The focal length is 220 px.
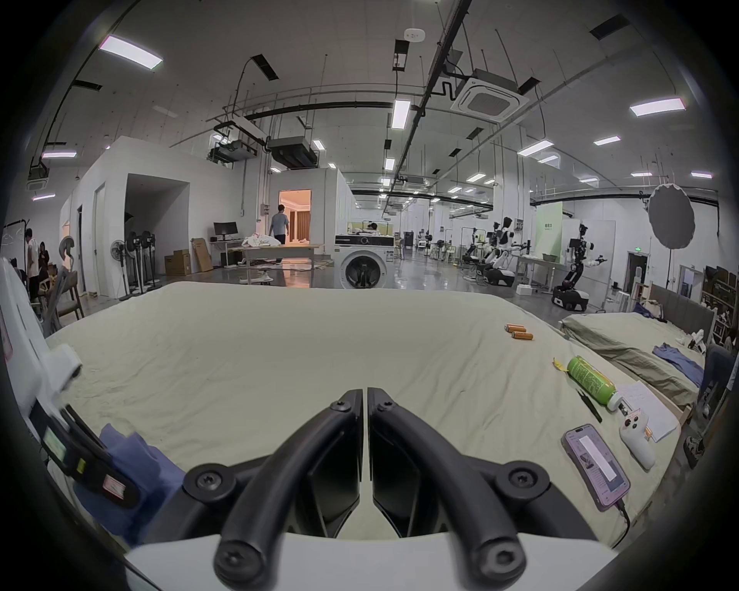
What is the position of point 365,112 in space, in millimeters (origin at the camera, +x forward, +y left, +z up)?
(5621, 159, 6101)

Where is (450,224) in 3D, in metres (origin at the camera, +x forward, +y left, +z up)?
(7.507, -3.013, 2.680)

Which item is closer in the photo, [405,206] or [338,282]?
[338,282]

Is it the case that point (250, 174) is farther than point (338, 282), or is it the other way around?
point (250, 174)

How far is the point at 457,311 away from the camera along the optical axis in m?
0.81

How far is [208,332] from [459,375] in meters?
0.67

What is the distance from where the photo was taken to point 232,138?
431.7 cm

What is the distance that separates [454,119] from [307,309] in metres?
8.15

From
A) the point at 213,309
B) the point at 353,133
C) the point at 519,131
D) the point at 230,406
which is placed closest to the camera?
the point at 230,406

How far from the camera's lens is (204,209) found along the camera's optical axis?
442.0 centimetres

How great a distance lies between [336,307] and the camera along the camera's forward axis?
2.658 ft

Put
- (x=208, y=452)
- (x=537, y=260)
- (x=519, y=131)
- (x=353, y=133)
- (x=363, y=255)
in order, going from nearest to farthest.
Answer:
(x=208, y=452) < (x=363, y=255) < (x=537, y=260) < (x=519, y=131) < (x=353, y=133)

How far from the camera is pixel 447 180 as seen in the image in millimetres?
7602

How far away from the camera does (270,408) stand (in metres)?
0.30

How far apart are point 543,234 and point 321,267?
18.506 feet

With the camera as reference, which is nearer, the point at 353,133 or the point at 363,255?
the point at 363,255

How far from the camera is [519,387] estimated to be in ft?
1.15

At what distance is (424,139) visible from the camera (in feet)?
23.91

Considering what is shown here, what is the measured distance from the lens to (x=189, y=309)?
672mm

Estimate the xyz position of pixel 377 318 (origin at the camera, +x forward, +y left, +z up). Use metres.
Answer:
(0.715, -0.025, -0.072)

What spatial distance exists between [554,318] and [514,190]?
519.8 cm

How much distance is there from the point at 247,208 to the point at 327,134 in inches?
177.44

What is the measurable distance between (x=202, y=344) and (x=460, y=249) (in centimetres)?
809.9
